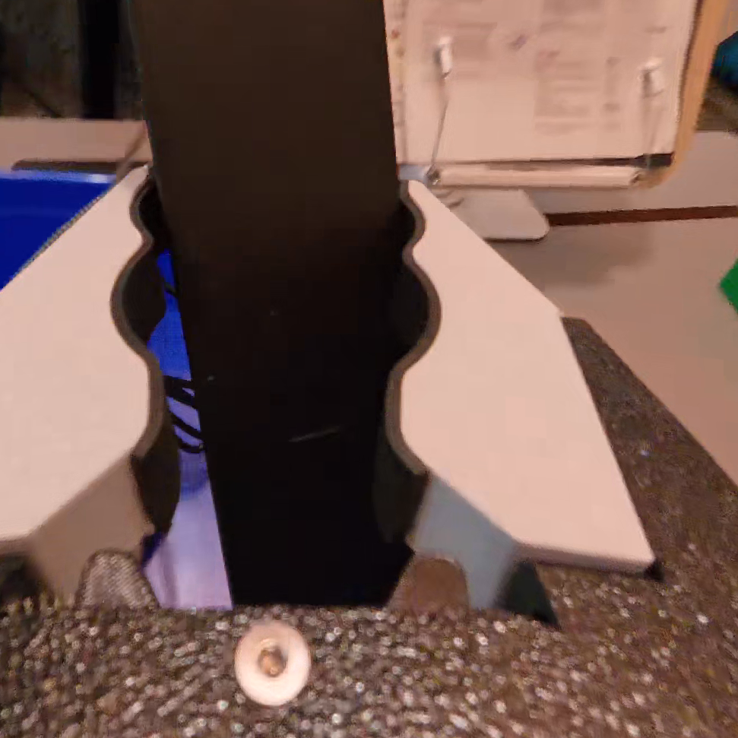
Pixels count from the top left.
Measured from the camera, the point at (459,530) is 7 cm away.
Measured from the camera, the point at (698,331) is 59 cm away.
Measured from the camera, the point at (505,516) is 7 cm away.
